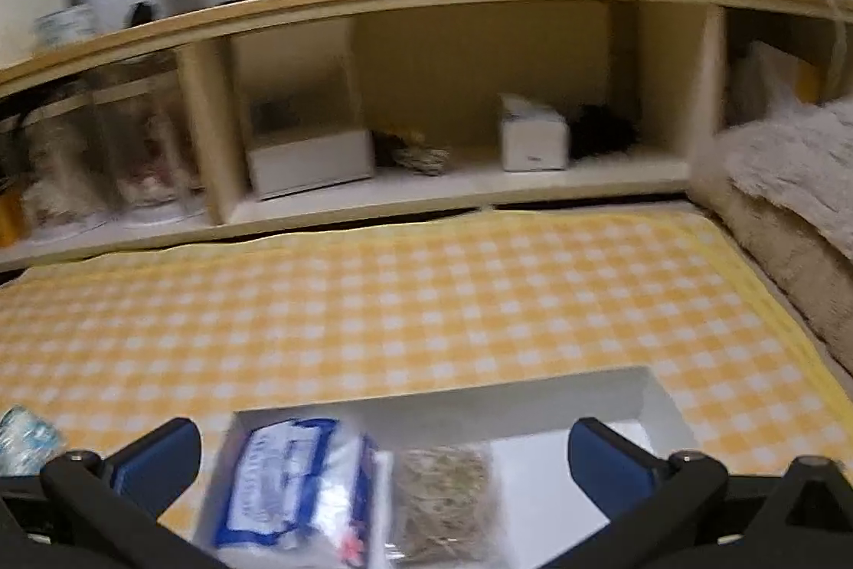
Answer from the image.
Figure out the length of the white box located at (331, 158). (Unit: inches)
Maybe 7.1 in.
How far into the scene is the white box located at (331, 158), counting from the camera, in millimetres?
Roughly 803 mm from the viewpoint.
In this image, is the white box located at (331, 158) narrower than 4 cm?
no
